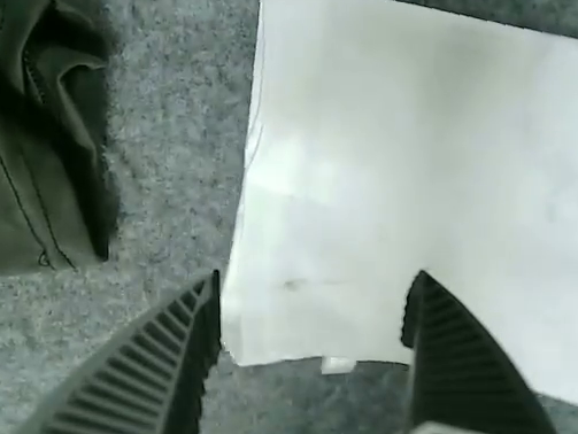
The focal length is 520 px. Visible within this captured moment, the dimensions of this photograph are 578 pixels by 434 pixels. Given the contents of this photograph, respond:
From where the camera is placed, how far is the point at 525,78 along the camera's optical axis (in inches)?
6.77

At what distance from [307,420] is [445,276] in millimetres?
92

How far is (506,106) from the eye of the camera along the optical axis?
0.175 metres

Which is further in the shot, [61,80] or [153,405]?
[61,80]

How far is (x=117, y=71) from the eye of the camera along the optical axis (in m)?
0.165

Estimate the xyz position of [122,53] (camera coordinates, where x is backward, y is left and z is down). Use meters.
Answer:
(-0.162, 0.053, -0.052)

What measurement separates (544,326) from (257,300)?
0.110 metres

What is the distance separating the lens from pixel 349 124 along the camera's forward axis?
17.1 centimetres

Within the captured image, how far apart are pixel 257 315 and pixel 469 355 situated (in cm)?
11.0

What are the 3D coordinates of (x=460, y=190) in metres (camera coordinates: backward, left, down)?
(-0.185, -0.059, -0.009)

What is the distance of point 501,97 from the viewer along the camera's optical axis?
6.85 inches

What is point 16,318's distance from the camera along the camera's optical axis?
19.9cm

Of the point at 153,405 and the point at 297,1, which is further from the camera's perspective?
the point at 297,1

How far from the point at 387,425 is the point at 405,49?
0.510 feet

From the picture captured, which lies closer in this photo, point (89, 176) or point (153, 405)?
point (153, 405)

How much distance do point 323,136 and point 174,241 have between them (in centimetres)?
7.0

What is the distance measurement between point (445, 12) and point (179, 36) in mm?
83

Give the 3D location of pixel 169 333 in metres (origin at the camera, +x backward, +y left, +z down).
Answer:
(-0.105, 0.024, 0.024)

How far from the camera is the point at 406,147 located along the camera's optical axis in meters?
0.176

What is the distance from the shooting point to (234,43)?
16.3 cm

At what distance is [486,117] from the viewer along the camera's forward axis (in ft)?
0.579
